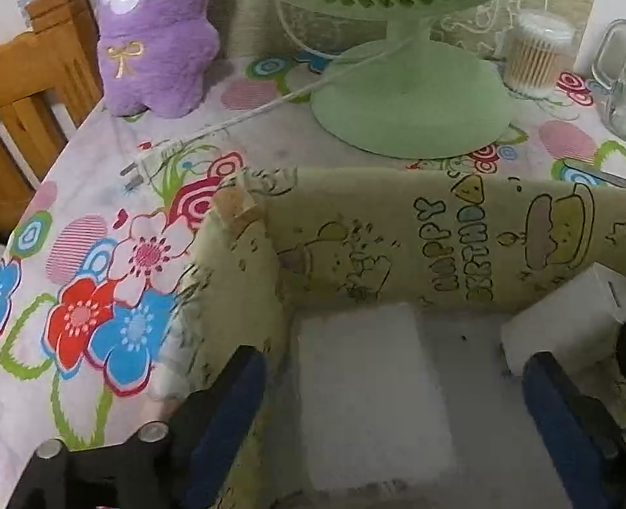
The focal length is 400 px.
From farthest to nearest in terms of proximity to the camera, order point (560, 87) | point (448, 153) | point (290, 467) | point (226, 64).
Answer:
point (226, 64)
point (560, 87)
point (448, 153)
point (290, 467)

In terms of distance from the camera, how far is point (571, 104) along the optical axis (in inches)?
12.06

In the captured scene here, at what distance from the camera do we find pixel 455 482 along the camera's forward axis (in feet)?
0.489

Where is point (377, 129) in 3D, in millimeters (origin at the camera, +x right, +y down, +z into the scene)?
(47, -94, 288)

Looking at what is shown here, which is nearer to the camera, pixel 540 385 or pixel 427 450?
pixel 540 385

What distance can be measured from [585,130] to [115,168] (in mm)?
418

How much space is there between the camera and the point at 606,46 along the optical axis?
0.253m

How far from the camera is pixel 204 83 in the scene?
0.377 meters

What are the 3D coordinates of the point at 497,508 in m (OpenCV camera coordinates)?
(0.076, 0.115, 0.138)

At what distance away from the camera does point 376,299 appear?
0.184 metres

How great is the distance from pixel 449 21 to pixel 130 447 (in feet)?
1.403

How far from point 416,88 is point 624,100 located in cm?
19.1

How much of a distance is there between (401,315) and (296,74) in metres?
0.291

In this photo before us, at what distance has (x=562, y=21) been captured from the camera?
0.268m

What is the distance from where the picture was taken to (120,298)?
23.7 cm

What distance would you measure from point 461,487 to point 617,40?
14.76 inches

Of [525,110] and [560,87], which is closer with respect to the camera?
[525,110]

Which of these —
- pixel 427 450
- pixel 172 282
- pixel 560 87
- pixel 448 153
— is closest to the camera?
pixel 427 450

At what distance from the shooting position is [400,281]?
0.564ft

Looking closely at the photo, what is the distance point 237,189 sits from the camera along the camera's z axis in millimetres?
140

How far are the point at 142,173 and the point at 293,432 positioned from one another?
236 mm

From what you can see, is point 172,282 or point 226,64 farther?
point 226,64

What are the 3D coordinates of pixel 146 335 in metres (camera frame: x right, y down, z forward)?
(-0.101, 0.047, 0.220)
